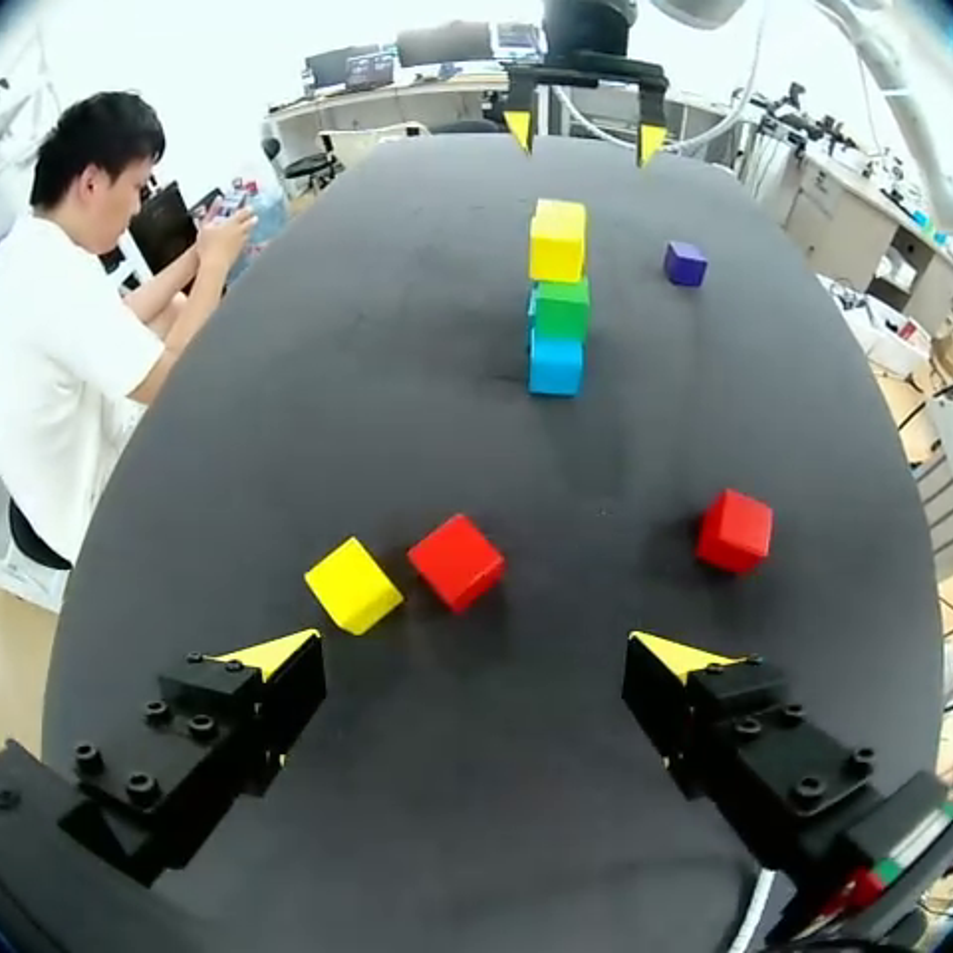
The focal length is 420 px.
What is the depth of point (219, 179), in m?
1.57
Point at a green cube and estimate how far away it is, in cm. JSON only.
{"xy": [560, 298], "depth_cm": 21.5}
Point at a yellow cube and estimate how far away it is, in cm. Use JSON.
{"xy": [348, 584], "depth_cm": 17.6}
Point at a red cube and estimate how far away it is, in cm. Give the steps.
Position in the image: (455, 556)
Edges: (431, 584), (485, 539)
Size in pixels = √((485 − 431)² + (584 − 539)²) = 70 px
Physical size ≈ 3.0 cm
Distance from the camera = focal length × physical size ÷ size in pixels = 420 × 3.0 ÷ 70 = 18.0 cm
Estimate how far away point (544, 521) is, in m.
0.22
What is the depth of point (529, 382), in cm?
25.4
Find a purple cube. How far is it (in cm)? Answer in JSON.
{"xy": [683, 259], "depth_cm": 29.0}
